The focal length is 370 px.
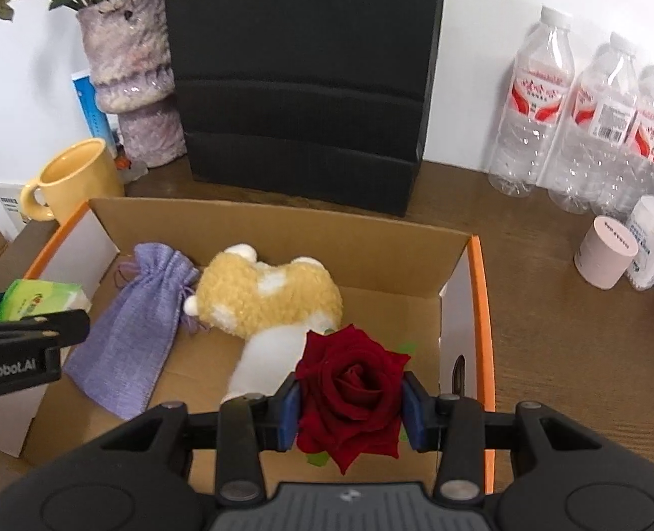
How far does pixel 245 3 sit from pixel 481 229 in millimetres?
310

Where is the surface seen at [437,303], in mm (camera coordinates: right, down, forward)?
(88, 30, 289)

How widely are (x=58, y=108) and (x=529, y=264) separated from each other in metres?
0.827

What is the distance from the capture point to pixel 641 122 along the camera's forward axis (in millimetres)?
267

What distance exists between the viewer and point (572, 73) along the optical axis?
0.277 meters

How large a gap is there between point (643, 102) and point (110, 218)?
0.544 m

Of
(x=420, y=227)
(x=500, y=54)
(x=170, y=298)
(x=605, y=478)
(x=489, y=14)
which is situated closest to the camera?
(x=605, y=478)

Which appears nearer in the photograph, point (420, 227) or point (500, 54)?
point (420, 227)

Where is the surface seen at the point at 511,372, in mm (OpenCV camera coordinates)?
(137, 78, 246)

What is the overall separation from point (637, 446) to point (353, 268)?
0.909 ft

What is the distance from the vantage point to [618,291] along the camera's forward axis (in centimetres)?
29.4

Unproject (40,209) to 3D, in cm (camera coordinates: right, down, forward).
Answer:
(-36.3, -7.8, 36.7)

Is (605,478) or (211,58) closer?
(605,478)

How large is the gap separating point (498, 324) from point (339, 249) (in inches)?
5.55

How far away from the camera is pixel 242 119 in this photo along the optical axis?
34.3 cm

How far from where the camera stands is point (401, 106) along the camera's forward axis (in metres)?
0.282

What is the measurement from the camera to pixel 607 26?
9.77 inches

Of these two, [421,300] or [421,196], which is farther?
[421,196]

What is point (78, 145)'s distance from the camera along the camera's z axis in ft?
1.211

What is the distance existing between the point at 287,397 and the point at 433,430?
4.4 centimetres

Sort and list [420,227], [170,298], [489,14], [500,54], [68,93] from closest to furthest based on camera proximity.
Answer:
[420,227] → [170,298] → [489,14] → [500,54] → [68,93]

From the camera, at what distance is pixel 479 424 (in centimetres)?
7.6

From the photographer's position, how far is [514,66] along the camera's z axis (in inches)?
13.02
